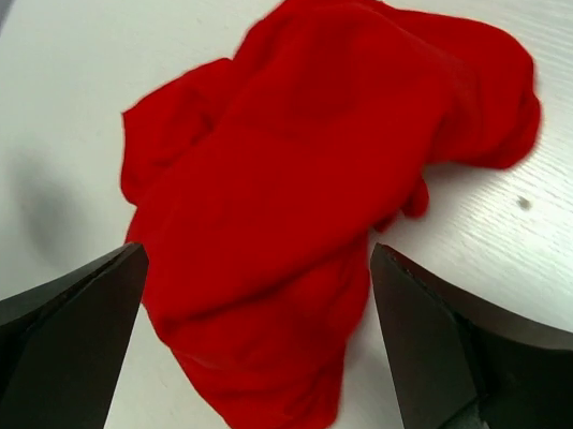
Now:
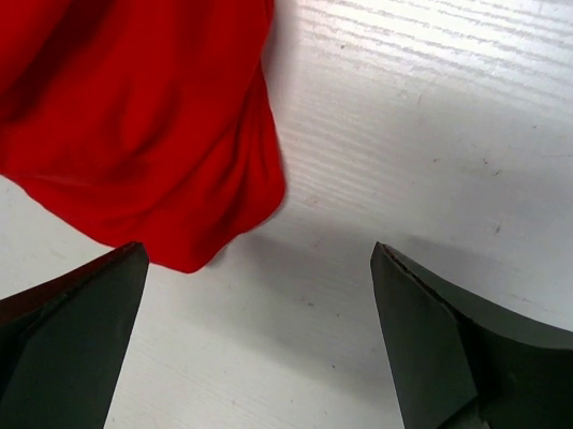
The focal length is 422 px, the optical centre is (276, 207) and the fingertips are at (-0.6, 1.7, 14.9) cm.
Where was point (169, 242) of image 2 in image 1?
[248, 419]
